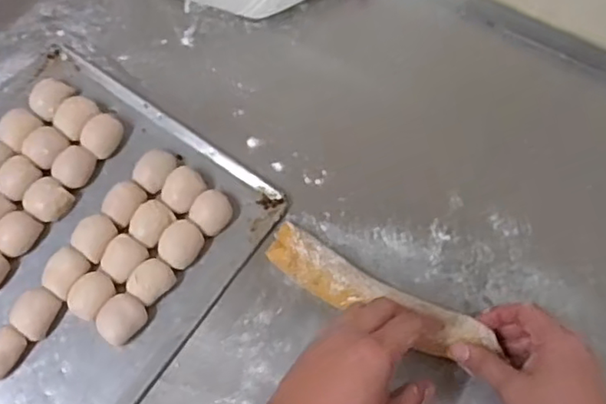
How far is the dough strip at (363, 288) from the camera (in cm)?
57.0
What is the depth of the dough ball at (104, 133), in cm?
64.5
